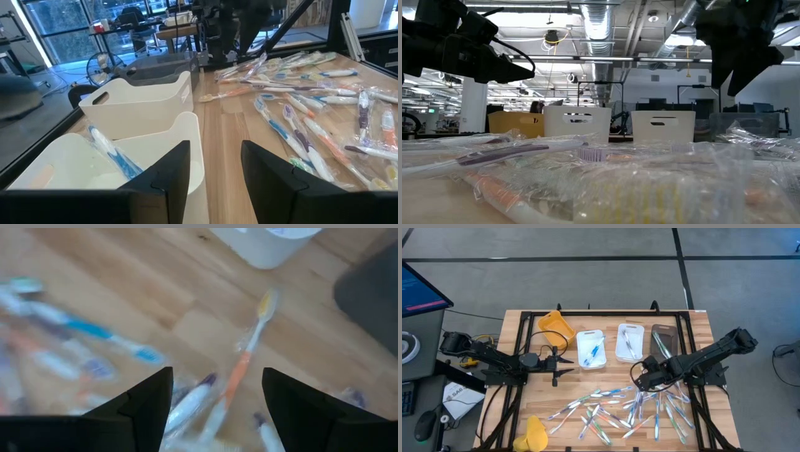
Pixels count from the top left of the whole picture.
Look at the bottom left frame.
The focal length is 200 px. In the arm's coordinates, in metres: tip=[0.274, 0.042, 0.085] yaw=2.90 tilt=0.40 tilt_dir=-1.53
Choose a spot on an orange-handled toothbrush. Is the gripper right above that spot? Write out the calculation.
Orange-handled toothbrush: at (244, 363)
Where the gripper would land: (221, 361)
Error right in the picture ≈ 0.023 m
Error up in the picture ≈ -0.002 m
Picture right, in the arm's axes = (cos(yaw), sin(yaw)) = (cos(2.90), sin(2.90)) = (-0.971, 0.239)
Picture up, in the arm's axes = (-sin(yaw), cos(yaw)) = (-0.239, -0.971)
Move = error right × picture right + error up × picture up = 0.023 × (-0.971, 0.239) + (-0.002) × (-0.239, -0.971) = (-0.022, 0.007) m
New position = tip + move = (0.274, 0.042) + (-0.022, 0.007) = (0.252, 0.049) m
Length of the move = √((-0.022)² + 0.007²) = 0.023 m
Lined up (within 0.02 m)? 0.023 ≥ 0.02, so no
